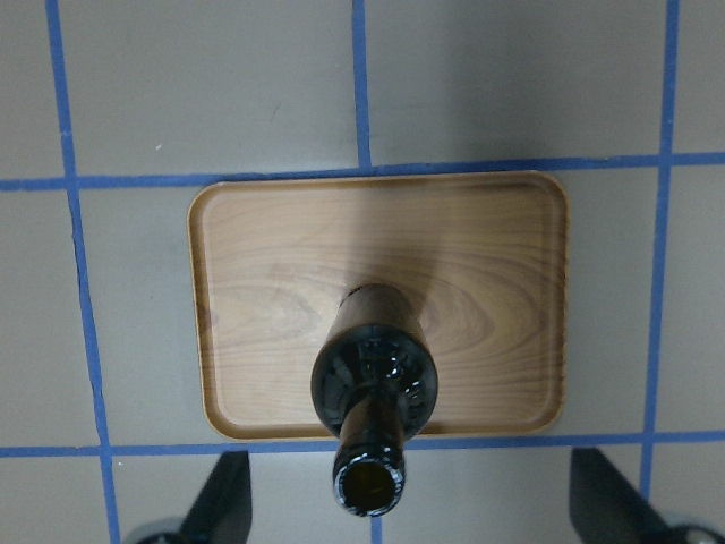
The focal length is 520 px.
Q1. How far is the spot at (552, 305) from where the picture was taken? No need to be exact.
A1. about 44 cm

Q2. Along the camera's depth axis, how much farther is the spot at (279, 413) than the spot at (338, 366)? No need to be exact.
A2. about 18 cm

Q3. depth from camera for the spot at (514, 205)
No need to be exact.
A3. about 43 cm

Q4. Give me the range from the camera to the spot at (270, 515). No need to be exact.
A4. about 48 cm

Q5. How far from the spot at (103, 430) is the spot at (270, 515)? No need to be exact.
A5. about 17 cm

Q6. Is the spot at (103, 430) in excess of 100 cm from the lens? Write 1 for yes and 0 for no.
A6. 0

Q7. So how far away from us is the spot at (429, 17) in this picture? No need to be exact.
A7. about 41 cm

